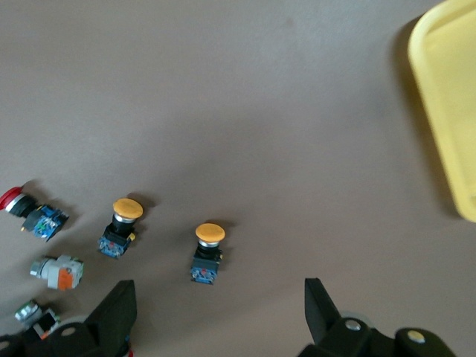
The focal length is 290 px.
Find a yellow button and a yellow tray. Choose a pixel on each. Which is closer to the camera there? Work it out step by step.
Yellow button: pixel (209, 232), depth ≈ 38.2 cm
Yellow tray: pixel (442, 47), depth ≈ 32.2 cm
Depths: 32.2 < 38.2
Closer to the camera: yellow tray
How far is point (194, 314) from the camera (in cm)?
45.4
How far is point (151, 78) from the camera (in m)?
0.347
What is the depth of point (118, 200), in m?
0.380
